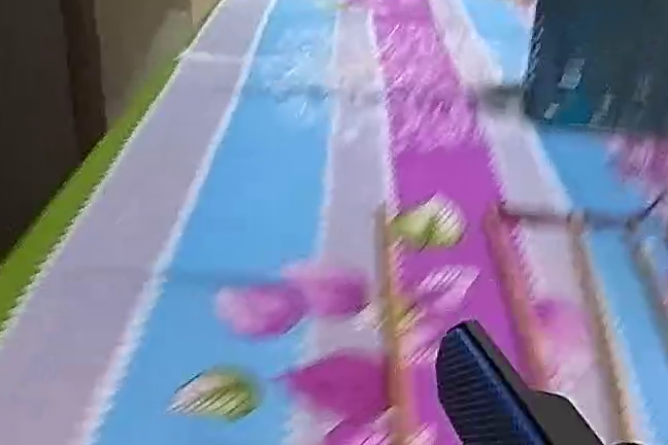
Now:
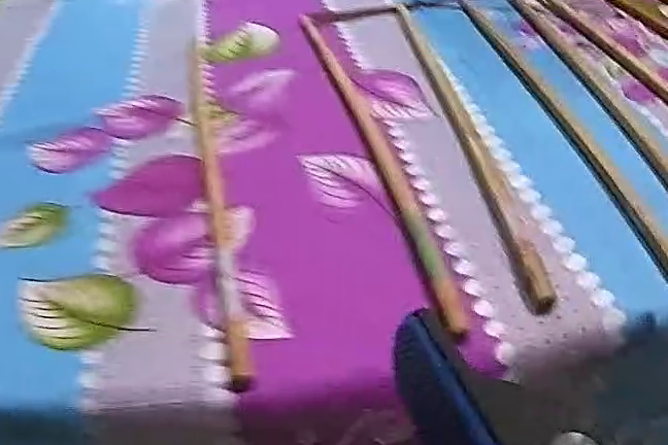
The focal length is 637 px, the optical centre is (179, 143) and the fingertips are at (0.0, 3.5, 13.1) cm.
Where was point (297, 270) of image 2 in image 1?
out of view
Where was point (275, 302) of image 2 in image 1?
out of view
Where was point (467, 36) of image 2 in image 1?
[628, 274]
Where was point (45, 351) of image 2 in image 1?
out of view
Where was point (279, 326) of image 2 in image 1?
out of view
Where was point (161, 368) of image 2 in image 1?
out of view
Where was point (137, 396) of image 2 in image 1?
out of view
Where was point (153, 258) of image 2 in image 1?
out of view
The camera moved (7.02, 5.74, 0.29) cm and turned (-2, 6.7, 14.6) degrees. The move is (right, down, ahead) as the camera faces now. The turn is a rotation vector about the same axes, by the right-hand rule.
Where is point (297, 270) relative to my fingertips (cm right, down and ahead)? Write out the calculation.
Match in image 1: out of view, so can't triangulate
Estimated depth ≈ 19.7 cm
Right of the camera ≈ 3.8 cm
Down from the camera ≈ 4.0 cm
From the fingertips = (right, down, depth) - fingertips = (3.8, 4.0, 19.7) - (0.0, 3.5, 13.1) = (3.8, 0.5, 6.6) cm
Between the fingers? no
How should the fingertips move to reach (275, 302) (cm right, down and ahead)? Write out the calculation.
Match in image 1: out of view, so can't triangulate
Estimated depth ≈ 18.8 cm
Right of the camera = (x - centre x) * depth / focal length = (275 - 179) * 18.8 / 637 = 2.8 cm
Down from the camera = (y - centre y) * depth / focal length = (302 - 143) * 18.8 / 637 = 4.7 cm
From the fingertips = (right, down, depth) - fingertips = (2.8, 4.7, 18.8) - (0.0, 3.5, 13.1) = (2.8, 1.2, 5.7) cm
Between the fingers? no
